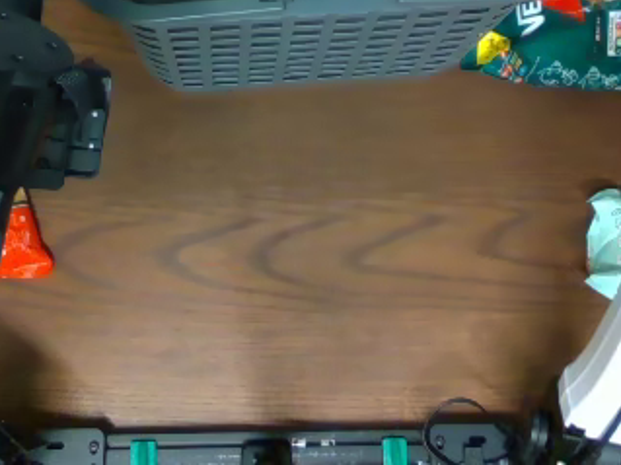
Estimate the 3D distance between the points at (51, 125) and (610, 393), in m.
0.455
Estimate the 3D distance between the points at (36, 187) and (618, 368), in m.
0.433
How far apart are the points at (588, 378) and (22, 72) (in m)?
0.519
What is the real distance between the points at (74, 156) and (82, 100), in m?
0.035
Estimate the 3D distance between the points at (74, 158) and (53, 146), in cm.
3.0
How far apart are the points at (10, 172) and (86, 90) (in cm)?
13.2
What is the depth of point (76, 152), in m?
0.520
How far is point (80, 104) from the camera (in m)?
0.512
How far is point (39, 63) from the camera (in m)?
0.364
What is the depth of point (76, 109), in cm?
50.7
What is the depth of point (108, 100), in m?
0.513
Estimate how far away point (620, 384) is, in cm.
64.5
